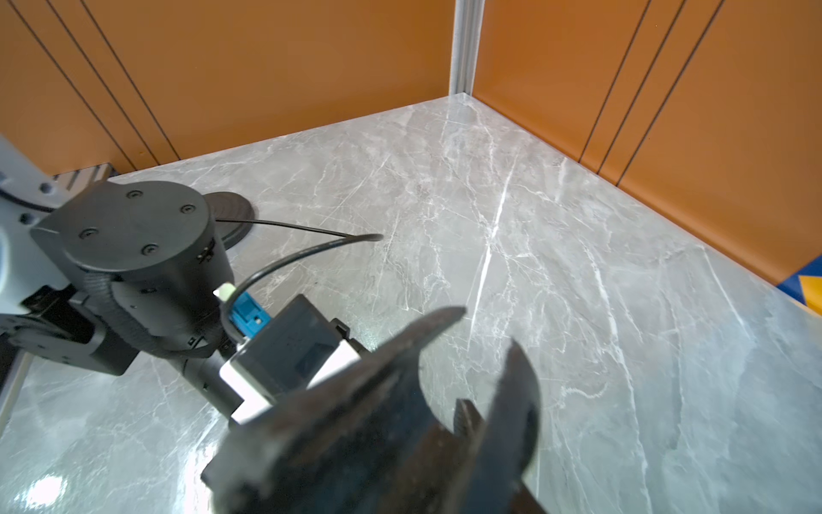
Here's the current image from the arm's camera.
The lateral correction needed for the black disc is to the left.
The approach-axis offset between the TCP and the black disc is 310 mm.
